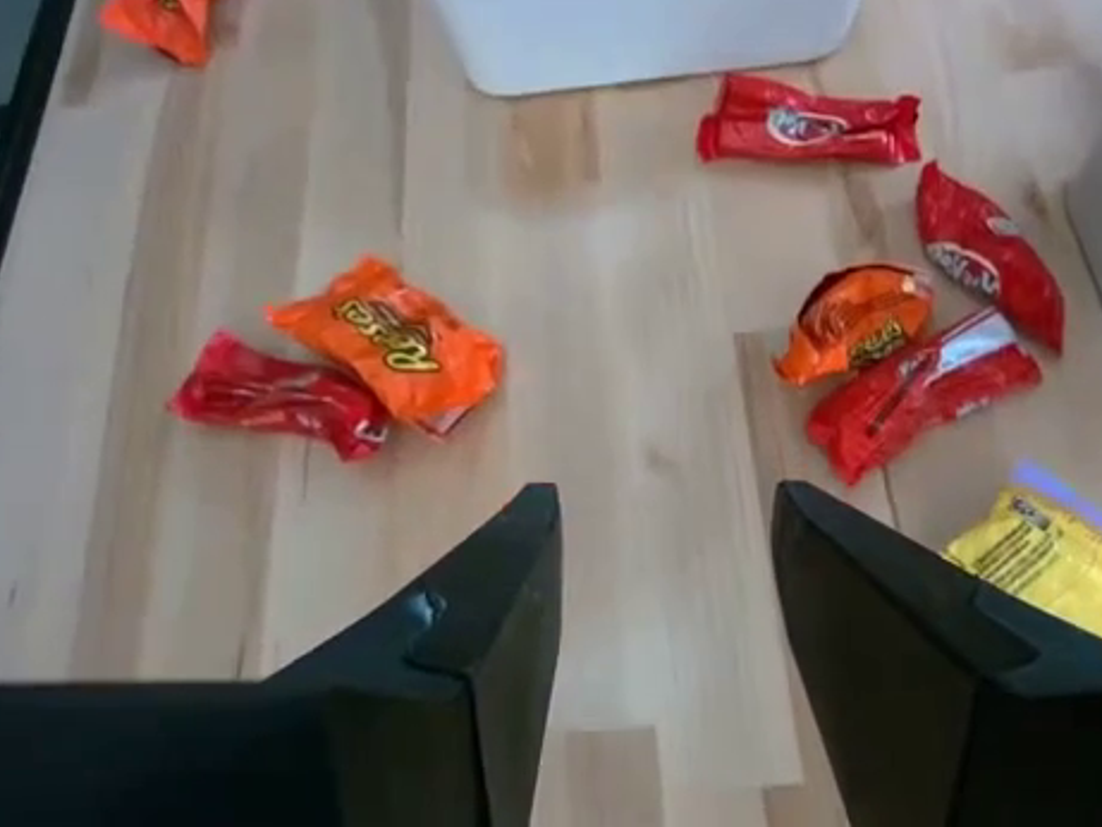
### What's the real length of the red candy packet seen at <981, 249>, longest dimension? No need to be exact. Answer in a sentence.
My estimate is 69 millimeters.

